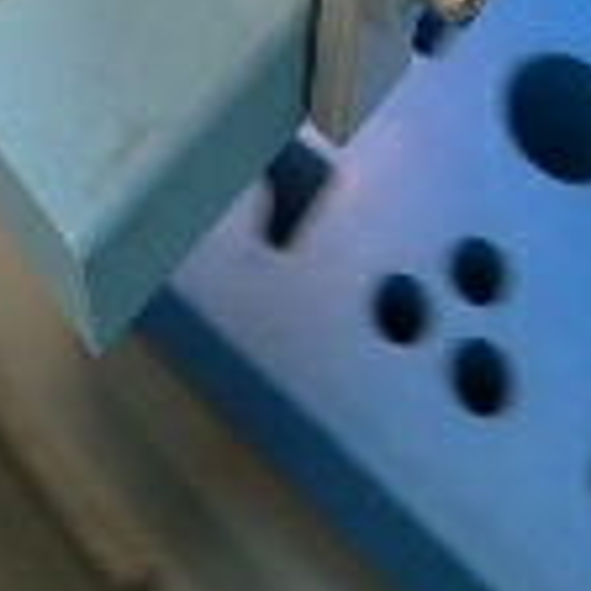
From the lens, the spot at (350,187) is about 26.4 centimeters away.
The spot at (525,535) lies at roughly 22.6 centimeters from the camera.
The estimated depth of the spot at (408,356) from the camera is 24.3 centimeters.
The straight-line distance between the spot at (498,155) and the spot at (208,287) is 10.1 centimeters.
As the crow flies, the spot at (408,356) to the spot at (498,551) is 4.5 centimeters.
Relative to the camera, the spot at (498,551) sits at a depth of 22.4 centimeters.
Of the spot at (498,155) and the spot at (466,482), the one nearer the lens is the spot at (466,482).
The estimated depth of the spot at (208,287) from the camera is 24.7 centimeters.
